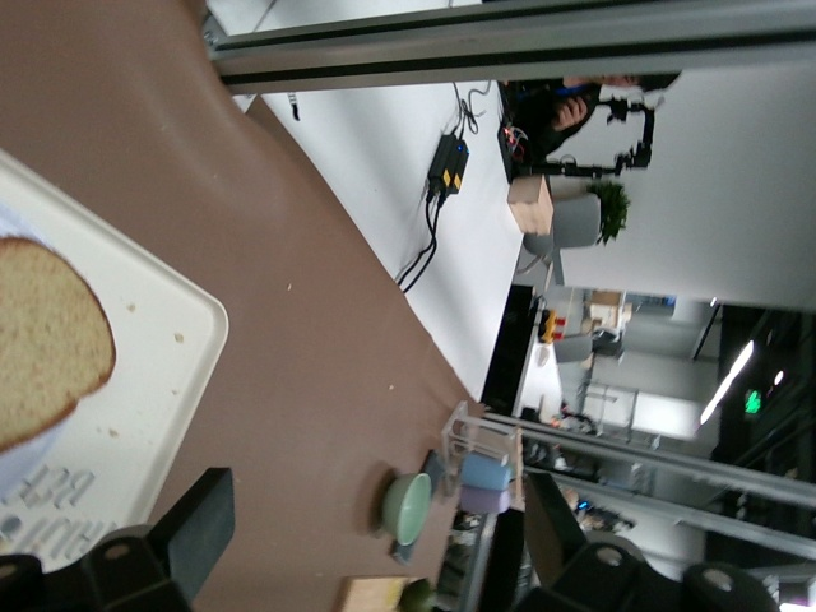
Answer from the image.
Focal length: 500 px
Please report the left/right offset of the tray located at x=160, y=358 from the gripper. Answer in inches. Answer: Roughly 8.8 in left for the tray located at x=160, y=358.
Can you see the bread? Reply YES or NO. Answer: YES
